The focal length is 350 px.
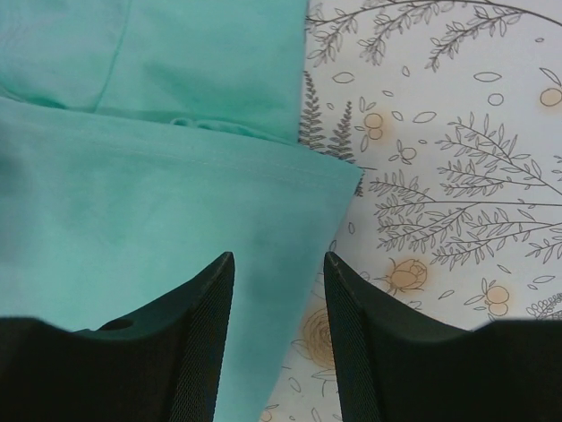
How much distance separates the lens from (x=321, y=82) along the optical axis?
7.20 inches

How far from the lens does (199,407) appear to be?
8.7cm

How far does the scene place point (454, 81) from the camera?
6.56 inches

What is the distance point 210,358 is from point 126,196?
13.7cm

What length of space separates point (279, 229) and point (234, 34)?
10.6cm

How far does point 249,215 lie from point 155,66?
95mm

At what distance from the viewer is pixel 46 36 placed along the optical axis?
0.202 m

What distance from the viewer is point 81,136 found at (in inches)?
7.41

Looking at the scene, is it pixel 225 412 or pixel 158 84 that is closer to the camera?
pixel 158 84

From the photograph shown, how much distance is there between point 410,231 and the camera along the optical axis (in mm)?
184

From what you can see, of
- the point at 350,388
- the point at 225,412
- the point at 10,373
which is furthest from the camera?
the point at 225,412

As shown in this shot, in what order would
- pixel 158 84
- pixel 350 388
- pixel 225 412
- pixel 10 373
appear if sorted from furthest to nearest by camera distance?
pixel 225 412 > pixel 158 84 > pixel 350 388 > pixel 10 373

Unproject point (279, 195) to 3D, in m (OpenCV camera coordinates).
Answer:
(-0.001, -0.008, 0.186)

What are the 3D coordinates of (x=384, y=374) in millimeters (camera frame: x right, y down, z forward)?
(18, 28, 60)

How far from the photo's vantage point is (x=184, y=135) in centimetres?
18.0

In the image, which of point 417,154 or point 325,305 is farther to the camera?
point 325,305

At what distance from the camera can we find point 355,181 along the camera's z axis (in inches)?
7.19

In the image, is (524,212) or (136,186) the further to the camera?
(136,186)

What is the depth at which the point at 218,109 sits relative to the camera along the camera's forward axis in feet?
0.617

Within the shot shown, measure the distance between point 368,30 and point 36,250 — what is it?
24.6cm

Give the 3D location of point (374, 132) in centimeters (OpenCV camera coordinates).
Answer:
(4.8, -4.0, 18.0)

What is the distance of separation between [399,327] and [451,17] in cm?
15.5

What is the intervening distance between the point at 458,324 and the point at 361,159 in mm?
102
